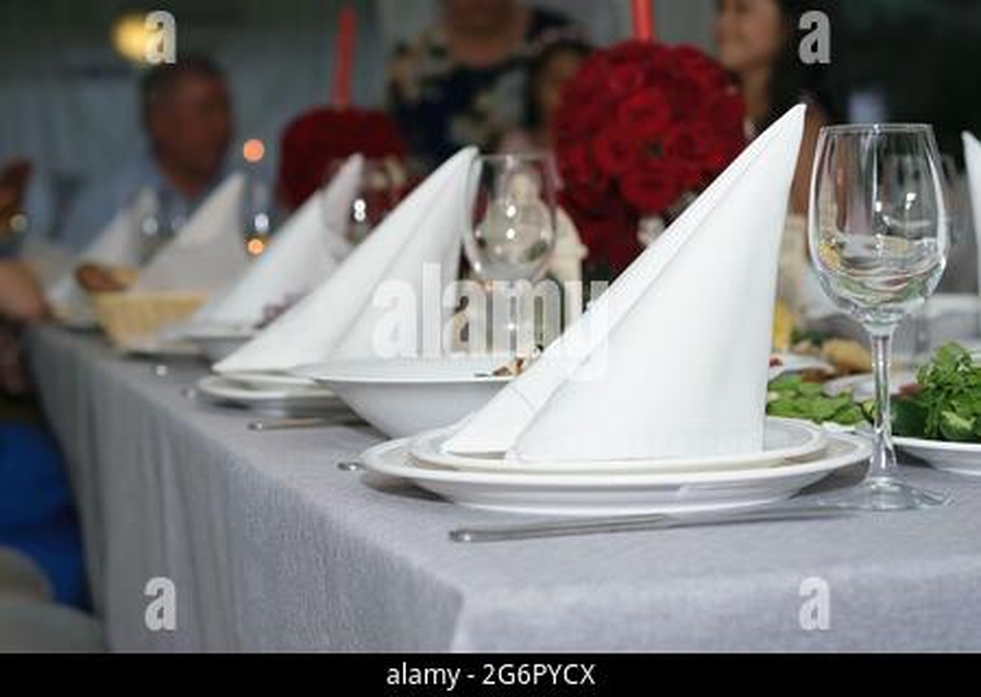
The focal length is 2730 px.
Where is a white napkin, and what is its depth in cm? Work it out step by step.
Position in the image: (663, 338)
Edges: (541, 460), (803, 107)
Span in the image = sqrt((803 - 541)^2 + (460 - 107)^2) = 440 px
Actual span ≈ 24.5 cm
Distance = focal length * actual span / span in the image = 2730 * 24.5 / 440 = 152.0 cm
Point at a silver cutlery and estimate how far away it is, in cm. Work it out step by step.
Position in the image: (637, 521)
Edges: (450, 534), (851, 512)
Span in the image = sqrt((851 - 450)^2 + (534 - 512)^2) = 402 px
Actual span ≈ 21.2 cm
Distance = focal length * actual span / span in the image = 2730 * 21.2 / 402 = 144.0 cm
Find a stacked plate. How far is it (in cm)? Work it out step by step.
Position in the image: (624, 480)
Edges: (367, 467), (868, 454)
Span in the image = sqrt((868 - 367)^2 + (467 - 454)^2) = 501 px
Actual span ≈ 27.3 cm
Distance = focal length * actual span / span in the image = 2730 * 27.3 / 501 = 148.8 cm
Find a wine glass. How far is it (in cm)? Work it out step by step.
Position in the image: (881, 260)
Edges: (877, 125), (886, 508)
Span in the image = sqrt((886 - 877)^2 + (508 - 125)^2) = 383 px
Actual span ≈ 21.3 cm
Distance = focal length * actual span / span in the image = 2730 * 21.3 / 383 = 151.8 cm
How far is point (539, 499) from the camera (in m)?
1.49
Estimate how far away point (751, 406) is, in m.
1.53
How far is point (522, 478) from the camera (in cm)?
147.2
